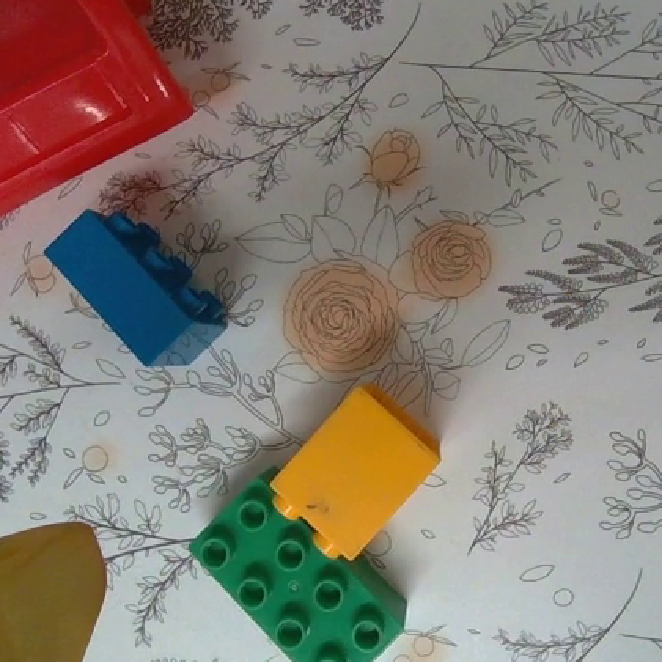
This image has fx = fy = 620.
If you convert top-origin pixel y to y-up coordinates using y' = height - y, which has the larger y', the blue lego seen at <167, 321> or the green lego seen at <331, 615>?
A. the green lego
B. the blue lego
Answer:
B
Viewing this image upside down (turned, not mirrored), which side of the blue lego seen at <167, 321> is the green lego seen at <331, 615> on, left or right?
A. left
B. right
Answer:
A
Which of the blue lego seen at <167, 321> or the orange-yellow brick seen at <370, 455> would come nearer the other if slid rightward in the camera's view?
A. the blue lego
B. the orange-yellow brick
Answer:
A
